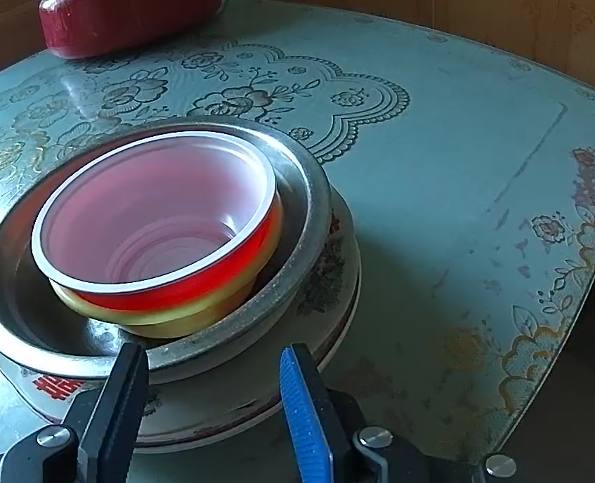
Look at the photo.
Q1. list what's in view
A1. nested bowls, metal bowl, plates, red object, table, gripper jaws

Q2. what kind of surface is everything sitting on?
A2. It's a pale blue-green tabletop with a worn floral and lace-like pattern.

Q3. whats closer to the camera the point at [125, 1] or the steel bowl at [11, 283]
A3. The steel bowl

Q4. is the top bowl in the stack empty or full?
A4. empty

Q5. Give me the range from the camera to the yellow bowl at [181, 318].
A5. Around 159 millimeters

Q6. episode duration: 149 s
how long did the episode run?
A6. The episode ran for 149 s.

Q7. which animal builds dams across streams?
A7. the beaver

